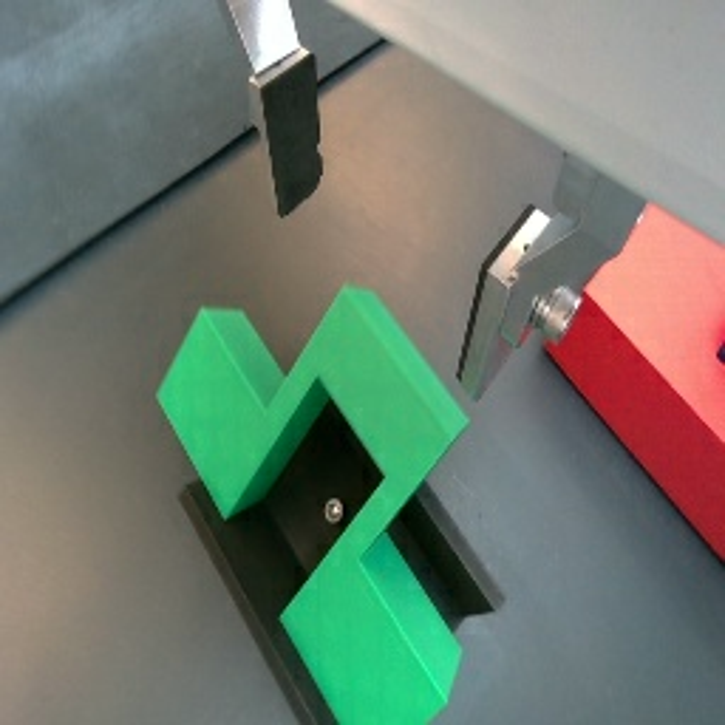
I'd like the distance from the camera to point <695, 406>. 8.4 inches
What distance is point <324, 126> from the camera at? 12.8 inches
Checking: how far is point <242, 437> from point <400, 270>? 5.6 inches
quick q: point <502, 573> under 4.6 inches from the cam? no
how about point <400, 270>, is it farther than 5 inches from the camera yes
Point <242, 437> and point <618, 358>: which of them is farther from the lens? point <618, 358>
